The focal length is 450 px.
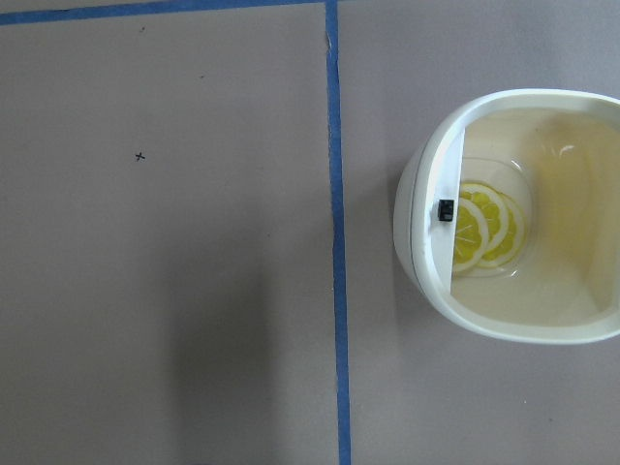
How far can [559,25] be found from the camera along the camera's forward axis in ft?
1.189

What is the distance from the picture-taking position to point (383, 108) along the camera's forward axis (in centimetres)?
37.1

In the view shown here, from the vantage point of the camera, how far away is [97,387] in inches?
15.42

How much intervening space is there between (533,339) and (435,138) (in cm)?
12.0

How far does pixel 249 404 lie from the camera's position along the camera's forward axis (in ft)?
1.263

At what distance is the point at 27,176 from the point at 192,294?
0.177m

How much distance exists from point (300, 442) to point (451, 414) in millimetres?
130

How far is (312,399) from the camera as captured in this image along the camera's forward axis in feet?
1.253

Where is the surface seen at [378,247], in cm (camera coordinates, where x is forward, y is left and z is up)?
(37.5, -5.6, -1.4)

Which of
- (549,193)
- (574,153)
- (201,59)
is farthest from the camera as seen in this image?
(201,59)

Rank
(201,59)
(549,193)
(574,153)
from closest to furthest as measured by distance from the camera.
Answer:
(574,153), (549,193), (201,59)

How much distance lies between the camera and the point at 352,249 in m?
0.376

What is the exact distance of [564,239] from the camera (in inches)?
13.57

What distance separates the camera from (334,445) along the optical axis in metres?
0.382

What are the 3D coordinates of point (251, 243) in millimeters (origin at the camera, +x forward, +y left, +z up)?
(381, 51, -11)

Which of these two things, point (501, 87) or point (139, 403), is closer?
point (501, 87)

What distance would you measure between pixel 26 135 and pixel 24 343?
0.600 feet

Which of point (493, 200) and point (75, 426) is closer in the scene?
point (493, 200)

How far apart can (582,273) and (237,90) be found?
298 millimetres

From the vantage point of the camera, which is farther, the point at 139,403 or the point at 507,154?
the point at 139,403

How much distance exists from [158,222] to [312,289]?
144mm

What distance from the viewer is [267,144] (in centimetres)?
37.7

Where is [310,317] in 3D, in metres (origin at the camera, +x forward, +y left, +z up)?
(0.380, 0.001, -0.073)
